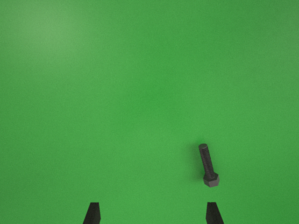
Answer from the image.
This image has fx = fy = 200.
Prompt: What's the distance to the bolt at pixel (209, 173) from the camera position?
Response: 18.1cm

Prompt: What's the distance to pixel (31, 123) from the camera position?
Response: 17.6cm

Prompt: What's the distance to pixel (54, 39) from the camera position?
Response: 15.4cm

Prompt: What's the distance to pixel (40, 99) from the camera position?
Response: 16.9cm

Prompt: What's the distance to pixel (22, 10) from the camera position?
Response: 14.7cm

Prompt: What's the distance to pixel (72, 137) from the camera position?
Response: 18.0cm

